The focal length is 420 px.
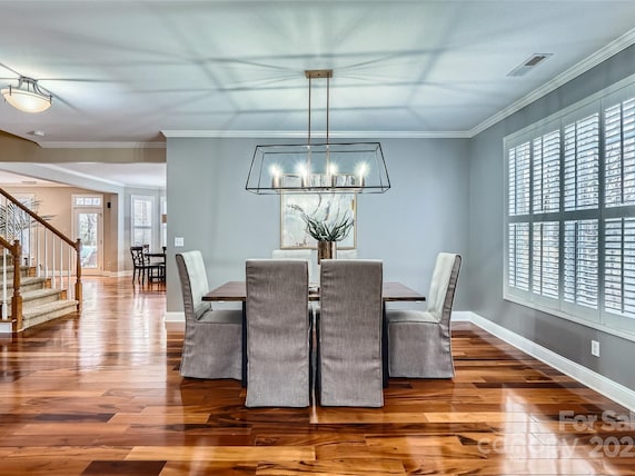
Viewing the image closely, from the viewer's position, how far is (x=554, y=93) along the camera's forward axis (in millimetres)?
3624

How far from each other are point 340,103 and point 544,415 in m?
3.18

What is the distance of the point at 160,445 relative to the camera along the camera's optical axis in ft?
7.36

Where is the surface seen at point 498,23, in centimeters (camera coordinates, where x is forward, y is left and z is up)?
(261, -114, 134)

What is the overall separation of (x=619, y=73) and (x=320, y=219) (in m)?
3.33

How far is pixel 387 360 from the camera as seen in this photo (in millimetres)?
3197

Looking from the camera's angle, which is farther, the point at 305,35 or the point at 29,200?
the point at 29,200

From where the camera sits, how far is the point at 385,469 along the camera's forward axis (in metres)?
2.01

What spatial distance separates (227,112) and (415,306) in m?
3.27

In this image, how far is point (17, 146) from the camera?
6002 millimetres

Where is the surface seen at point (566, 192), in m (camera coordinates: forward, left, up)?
(3.40, -2.04, 0.37)

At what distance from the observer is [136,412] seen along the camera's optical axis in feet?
8.75

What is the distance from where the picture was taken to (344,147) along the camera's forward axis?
5.42 metres

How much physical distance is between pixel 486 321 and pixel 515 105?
246cm

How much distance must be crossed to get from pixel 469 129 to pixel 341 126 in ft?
5.32

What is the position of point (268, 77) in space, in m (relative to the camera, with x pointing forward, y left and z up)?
(3.49, 0.41, 1.35)

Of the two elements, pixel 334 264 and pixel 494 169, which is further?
pixel 494 169

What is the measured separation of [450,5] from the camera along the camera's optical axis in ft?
7.87

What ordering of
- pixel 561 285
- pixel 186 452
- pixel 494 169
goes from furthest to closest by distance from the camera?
pixel 494 169 → pixel 561 285 → pixel 186 452

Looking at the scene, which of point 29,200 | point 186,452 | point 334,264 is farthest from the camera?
point 29,200

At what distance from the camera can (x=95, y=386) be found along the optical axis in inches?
123

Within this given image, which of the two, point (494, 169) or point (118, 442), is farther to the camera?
point (494, 169)

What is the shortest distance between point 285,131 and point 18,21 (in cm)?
306
